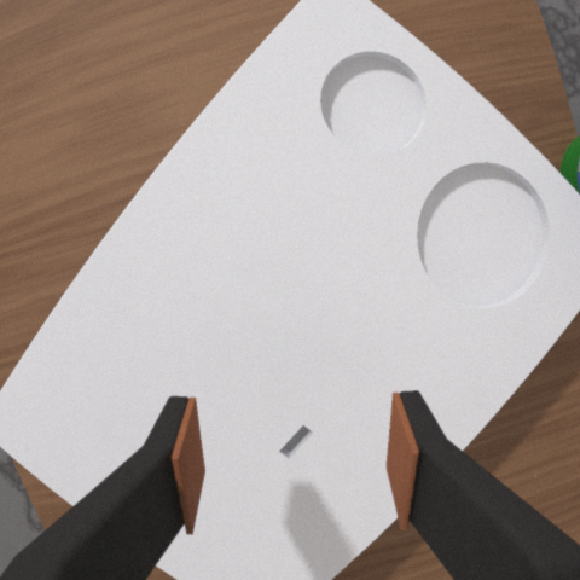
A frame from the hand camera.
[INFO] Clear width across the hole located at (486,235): 4.9 cm
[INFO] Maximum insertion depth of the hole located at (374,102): 0.6 cm
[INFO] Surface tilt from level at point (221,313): 0°
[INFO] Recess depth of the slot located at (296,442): 0.7 cm
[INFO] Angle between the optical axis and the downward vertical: 8°
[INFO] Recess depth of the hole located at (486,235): 0.6 cm
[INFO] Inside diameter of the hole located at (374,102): 3.5 cm
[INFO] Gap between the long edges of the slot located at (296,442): 0.5 cm
